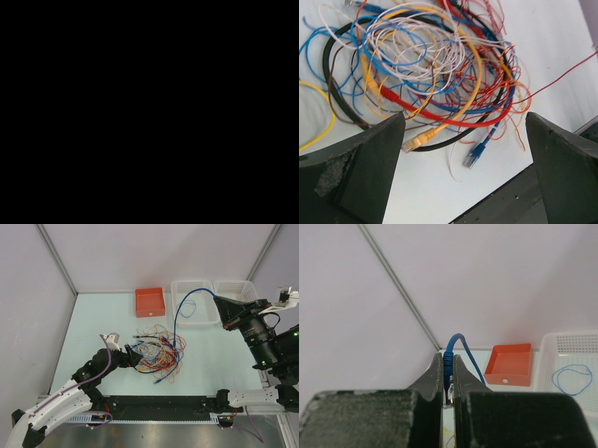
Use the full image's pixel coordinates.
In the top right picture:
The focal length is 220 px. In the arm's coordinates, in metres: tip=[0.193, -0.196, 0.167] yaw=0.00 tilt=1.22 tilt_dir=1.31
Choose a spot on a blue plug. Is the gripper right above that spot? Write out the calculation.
Blue plug: pixel (476, 154)
Where the gripper would land: (396, 132)
Gap right in the picture ≈ 0.122 m
Gap up in the picture ≈ -0.030 m
Picture right, in the arm's axes = (cos(yaw), sin(yaw)) = (cos(0.00), sin(0.00)) = (1.000, 0.000)
Picture up, in the arm's axes = (-sin(yaw), cos(yaw)) = (0.000, 1.000)
Move = gap right * picture right + gap up * picture up = 0.122 * (1.000, 0.000) + (-0.030) * (0.000, 1.000) = (0.122, -0.030) m
New position = tip + move = (0.193, -0.196) + (0.122, -0.030) = (0.315, -0.226) m
Length of the move = sqrt(0.122^2 + (-0.030)^2) = 0.126 m
Lined up (within 0.02 m)? 0.126 >= 0.02, so no
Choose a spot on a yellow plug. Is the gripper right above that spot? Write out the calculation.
Yellow plug: pixel (416, 140)
Where the gripper would land: (396, 132)
Gap right in the picture ≈ 0.018 m
Gap up in the picture ≈ -0.011 m
Picture right, in the arm's axes = (cos(yaw), sin(yaw)) = (cos(0.00), sin(0.00)) = (1.000, 0.000)
Picture up, in the arm's axes = (-sin(yaw), cos(yaw)) = (0.000, 1.000)
Move = gap right * picture right + gap up * picture up = 0.018 * (1.000, 0.000) + (-0.011) * (0.000, 1.000) = (0.018, -0.011) m
New position = tip + move = (0.193, -0.196) + (0.018, -0.011) = (0.211, -0.207) m
Length of the move = sqrt(0.018^2 + (-0.011)^2) = 0.021 m
Lined up (within 0.02 m)? 0.021 >= 0.02, so no
